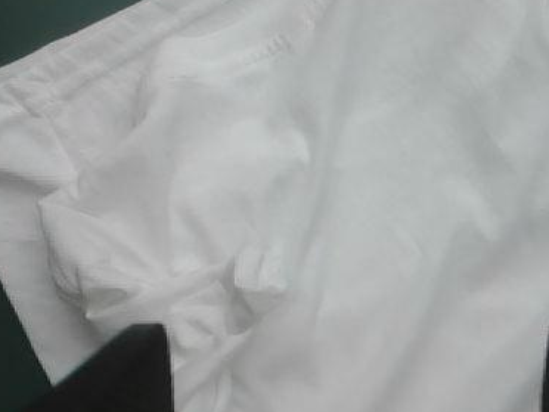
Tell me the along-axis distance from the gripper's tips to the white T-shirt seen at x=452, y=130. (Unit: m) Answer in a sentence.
The fingertips would come level with the white T-shirt seen at x=452, y=130 after a forward move of 0.270 meters.

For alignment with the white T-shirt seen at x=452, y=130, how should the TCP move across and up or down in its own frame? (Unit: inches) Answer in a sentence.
The in-plane displacement from the gripper axis to the white T-shirt seen at x=452, y=130 amounts to 2.0 inches to the right and 1.6 inches down.

